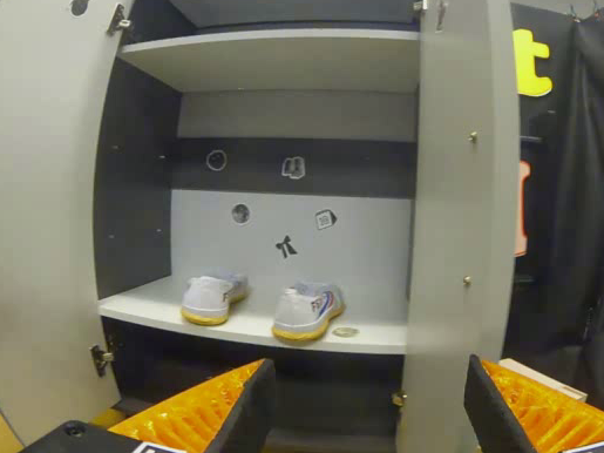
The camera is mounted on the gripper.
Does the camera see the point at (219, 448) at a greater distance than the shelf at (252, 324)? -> No.
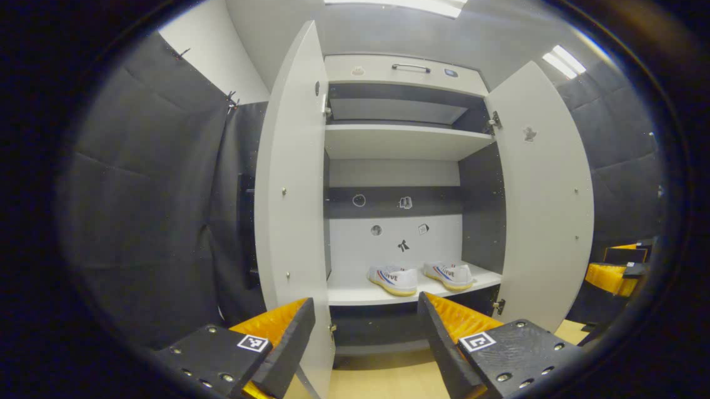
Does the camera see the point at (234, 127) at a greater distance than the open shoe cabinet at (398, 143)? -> Yes.
